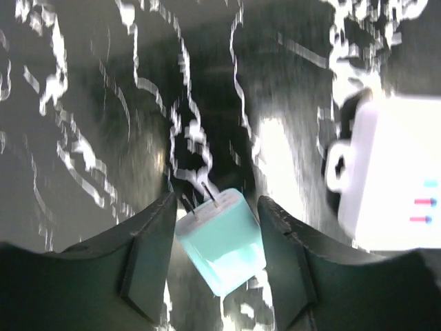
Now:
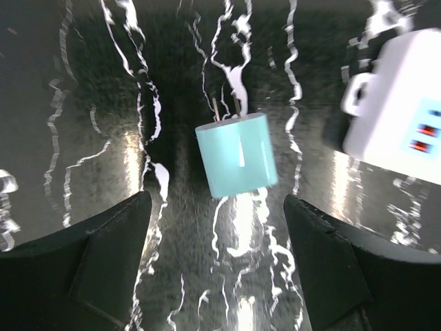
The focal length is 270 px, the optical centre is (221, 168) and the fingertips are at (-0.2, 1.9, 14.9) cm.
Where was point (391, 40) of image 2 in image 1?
[361, 107]
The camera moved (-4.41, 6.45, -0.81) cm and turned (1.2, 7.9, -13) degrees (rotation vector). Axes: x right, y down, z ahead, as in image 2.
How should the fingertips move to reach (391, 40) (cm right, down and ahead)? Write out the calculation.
In image 1: (361, 107)
Lens distortion: small
Corrected for the turn = (361, 107) rotated by (-1.2, -7.9, 13) degrees = (325, 143)
Disparity in y = 143 − 40 = 103 px
Pixels from centre = 143 − 168 = -25 px
Depth = (focal length × move down − pixels from centre × move ahead) ÷ disparity = (270 × 6.45 − (-25) × (-0.81)) ÷ 103 = (1741.5 − 20.25) ÷ 103 = 1721.25 ÷ 103 = 16.7 cm
Right of the camera ≈ 10.7 cm
Down from the camera ≈ -8.0 cm
From the fingertips = (right, down, depth) − fingertips = (10.7, -8.0, 16.7) − (-0.2, 1.9, 14.9) = (10.9, -9.9, 1.8) cm
Would the fingertips close on that exact spot? no
